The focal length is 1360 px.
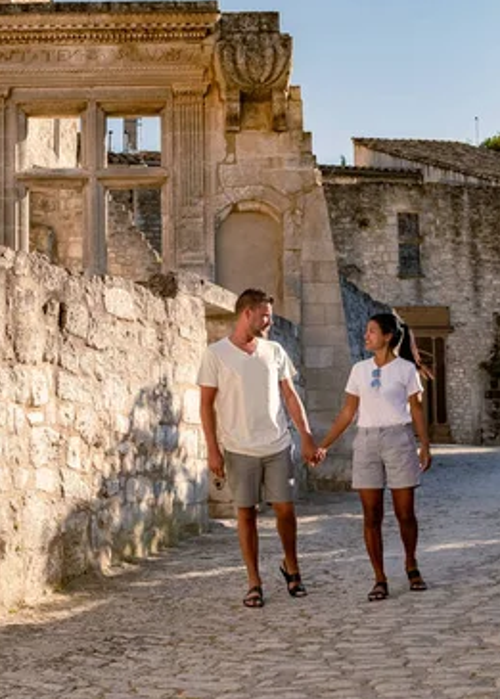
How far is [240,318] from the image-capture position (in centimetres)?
658

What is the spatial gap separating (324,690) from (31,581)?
2.29 metres

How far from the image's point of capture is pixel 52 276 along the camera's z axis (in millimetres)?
6828

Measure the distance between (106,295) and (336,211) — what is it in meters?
27.8

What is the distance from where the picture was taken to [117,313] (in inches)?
305

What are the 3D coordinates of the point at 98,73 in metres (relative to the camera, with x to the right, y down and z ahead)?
(-1.84, -3.35, 16.47)

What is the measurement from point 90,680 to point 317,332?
1032 cm

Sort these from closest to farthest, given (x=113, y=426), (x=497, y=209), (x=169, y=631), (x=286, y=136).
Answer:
(x=169, y=631), (x=113, y=426), (x=286, y=136), (x=497, y=209)

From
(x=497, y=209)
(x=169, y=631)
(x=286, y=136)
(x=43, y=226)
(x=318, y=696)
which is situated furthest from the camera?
(x=497, y=209)

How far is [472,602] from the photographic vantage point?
6242 millimetres

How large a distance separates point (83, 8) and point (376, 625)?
12030 millimetres

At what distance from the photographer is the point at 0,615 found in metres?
5.97

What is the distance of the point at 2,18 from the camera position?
1629cm

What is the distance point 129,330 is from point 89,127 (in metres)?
9.03

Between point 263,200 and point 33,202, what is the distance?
24.1ft

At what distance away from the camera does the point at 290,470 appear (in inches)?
259

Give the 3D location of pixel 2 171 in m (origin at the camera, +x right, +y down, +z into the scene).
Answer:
(-2.99, -2.16, 16.53)

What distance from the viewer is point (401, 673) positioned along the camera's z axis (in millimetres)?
4733

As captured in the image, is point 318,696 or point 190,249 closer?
point 318,696

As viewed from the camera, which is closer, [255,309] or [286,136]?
[255,309]

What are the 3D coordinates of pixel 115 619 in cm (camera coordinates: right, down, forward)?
(-59, 119, 607)

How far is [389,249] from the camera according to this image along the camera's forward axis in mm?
34949

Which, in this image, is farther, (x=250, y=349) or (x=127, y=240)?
(x=127, y=240)
